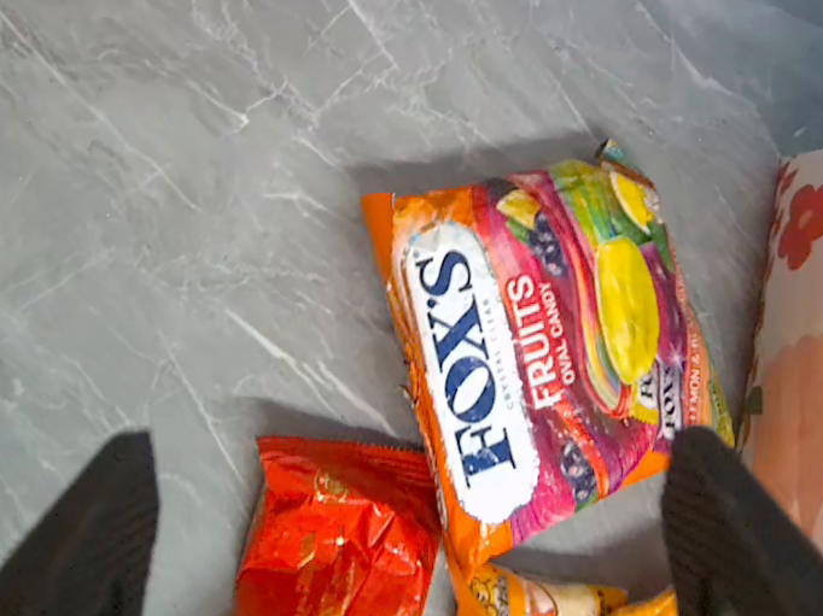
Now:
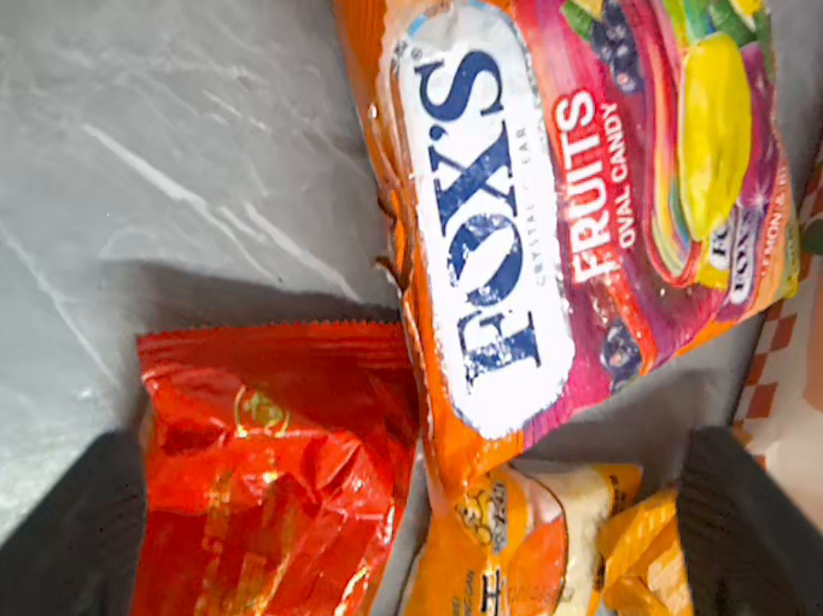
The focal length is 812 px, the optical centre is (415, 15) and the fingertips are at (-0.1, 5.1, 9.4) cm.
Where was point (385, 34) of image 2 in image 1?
[395, 242]
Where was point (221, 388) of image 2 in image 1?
[306, 469]
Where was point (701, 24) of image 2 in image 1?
[607, 230]
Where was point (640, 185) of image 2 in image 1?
[573, 339]
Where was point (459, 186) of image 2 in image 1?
[448, 338]
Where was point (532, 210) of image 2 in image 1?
[498, 355]
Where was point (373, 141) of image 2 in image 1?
[394, 314]
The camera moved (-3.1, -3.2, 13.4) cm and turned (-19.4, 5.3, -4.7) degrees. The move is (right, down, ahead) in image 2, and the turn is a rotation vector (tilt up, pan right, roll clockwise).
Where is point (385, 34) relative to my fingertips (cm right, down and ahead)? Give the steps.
In image 1: (395, 242)
Lens distortion: small, but non-square pixels can throw off triangulation
Depth ≈ 18.1 cm
Right of the camera = (x − centre x) × depth ÷ focal length = (385 − 415) × 18.1 ÷ 812 = -0.7 cm
Down from the camera = (y − centre y) × depth ÷ focal length = (34 − 15) × 18.1 ÷ 812 = 0.4 cm
From the fingertips = (right, down, depth) − fingertips = (-0.7, 0.4, 18.1) − (-0.1, 5.1, 9.4) = (-0.6, -4.7, 8.7) cm
Would the fingertips close on that exact spot? no
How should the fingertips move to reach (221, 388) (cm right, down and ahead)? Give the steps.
In image 1: (306, 469)
Lens distortion: small, but non-square pixels can throw off triangulation
Depth ≈ 16.9 cm
Right of the camera ≈ -4.0 cm
Down from the camera ≈ 7.3 cm
From the fingertips = (right, down, depth) − fingertips = (-4.0, 7.3, 16.9) − (-0.1, 5.1, 9.4) = (-3.9, 2.2, 7.5) cm
Would the fingertips close on that exact spot? no
